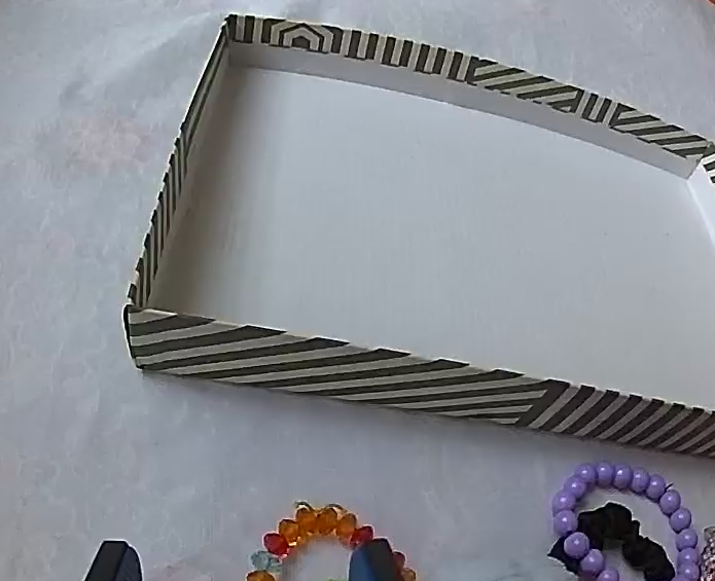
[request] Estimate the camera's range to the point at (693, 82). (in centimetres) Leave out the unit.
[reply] 48.6
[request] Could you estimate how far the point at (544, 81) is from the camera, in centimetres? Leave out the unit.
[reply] 37.1
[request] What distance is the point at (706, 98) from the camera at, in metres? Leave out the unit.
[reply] 0.485
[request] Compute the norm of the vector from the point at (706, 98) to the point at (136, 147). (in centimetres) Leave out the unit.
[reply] 47.2
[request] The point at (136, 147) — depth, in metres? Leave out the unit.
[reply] 0.301
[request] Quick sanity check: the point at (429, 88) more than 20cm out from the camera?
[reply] Yes
